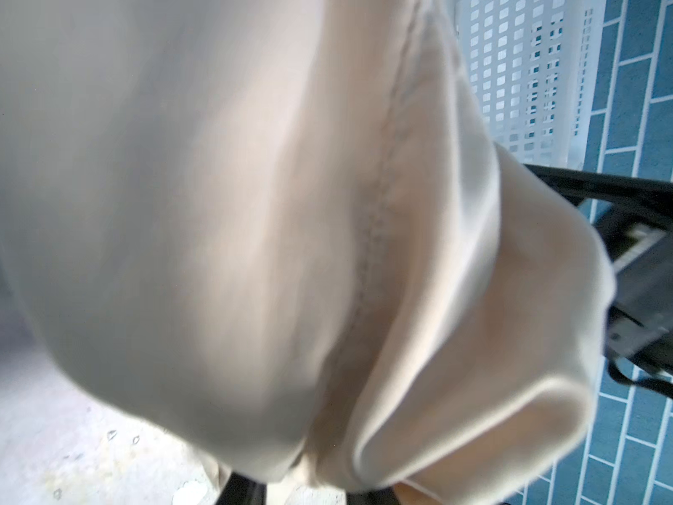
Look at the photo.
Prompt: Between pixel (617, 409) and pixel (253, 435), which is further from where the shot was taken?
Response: pixel (617, 409)

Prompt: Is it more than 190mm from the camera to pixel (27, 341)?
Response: no

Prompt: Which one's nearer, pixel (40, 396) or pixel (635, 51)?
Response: pixel (40, 396)

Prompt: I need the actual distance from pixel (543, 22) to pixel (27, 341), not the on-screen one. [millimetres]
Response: 428mm

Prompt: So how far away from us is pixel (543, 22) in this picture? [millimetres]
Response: 300mm

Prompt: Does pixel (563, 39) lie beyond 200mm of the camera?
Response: yes

